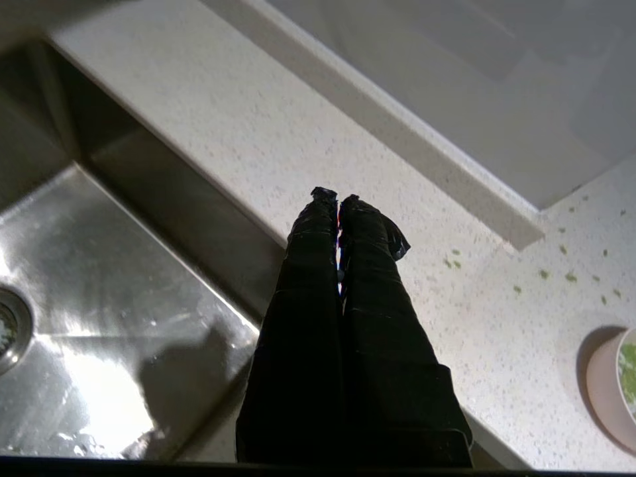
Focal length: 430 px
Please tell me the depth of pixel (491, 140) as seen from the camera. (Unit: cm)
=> 41.1 cm.
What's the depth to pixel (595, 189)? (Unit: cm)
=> Approximately 53.4 cm.
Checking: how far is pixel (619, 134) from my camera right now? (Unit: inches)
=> Estimated at 13.5 in.
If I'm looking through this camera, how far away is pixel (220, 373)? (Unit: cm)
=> Close to 54.3 cm.
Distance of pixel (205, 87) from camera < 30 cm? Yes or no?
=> No
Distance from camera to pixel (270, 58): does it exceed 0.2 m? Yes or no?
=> Yes
